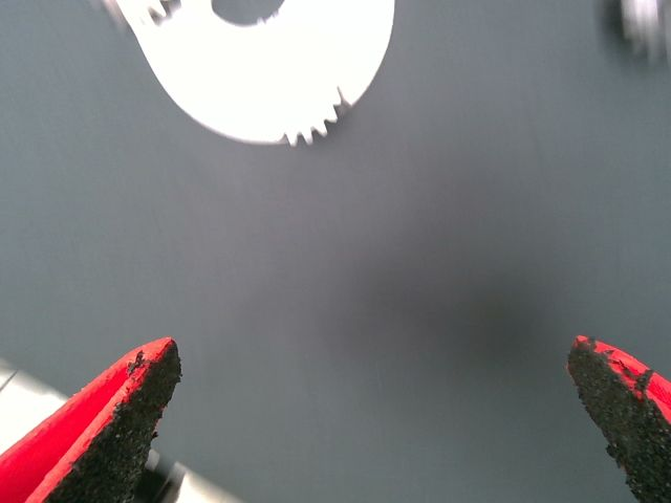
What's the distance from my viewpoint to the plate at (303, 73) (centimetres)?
Looks like 20.0 centimetres.
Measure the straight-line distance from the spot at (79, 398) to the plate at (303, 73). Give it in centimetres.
That's roughly 17.3 centimetres.
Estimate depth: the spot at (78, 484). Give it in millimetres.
Depth: 61 millimetres.
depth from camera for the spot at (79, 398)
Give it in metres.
The spot at (79, 398) sits about 0.073 metres away.
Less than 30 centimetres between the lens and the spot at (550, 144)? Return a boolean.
True
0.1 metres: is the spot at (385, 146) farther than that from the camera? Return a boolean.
True
